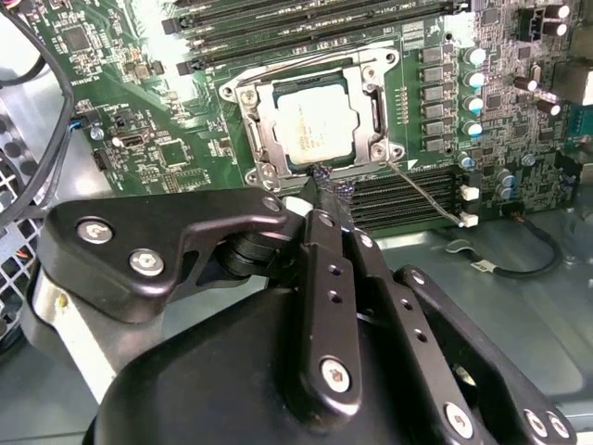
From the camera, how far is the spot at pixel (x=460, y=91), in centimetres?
21.0 cm.
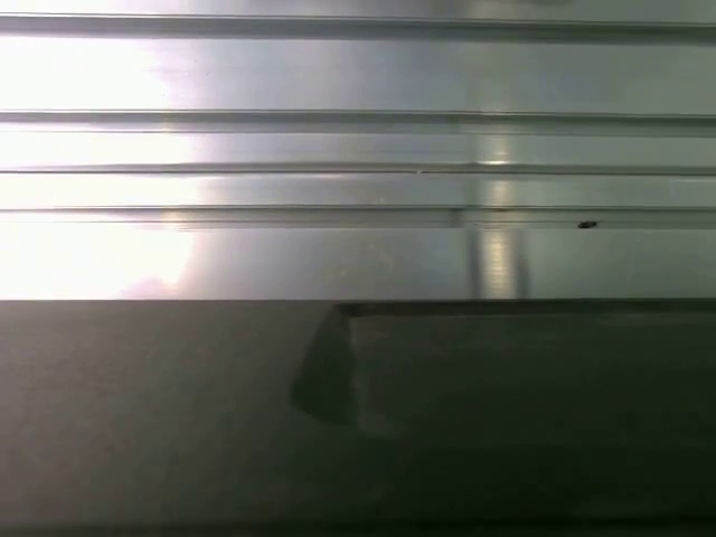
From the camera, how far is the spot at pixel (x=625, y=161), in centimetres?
19.3 cm.
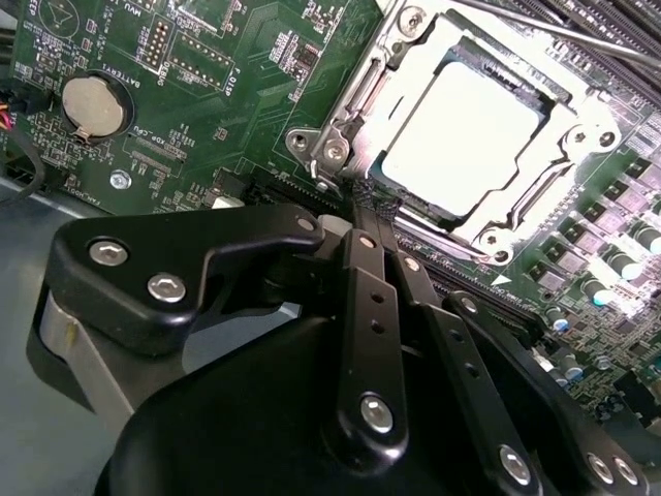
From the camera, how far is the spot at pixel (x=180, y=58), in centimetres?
13.4 cm.
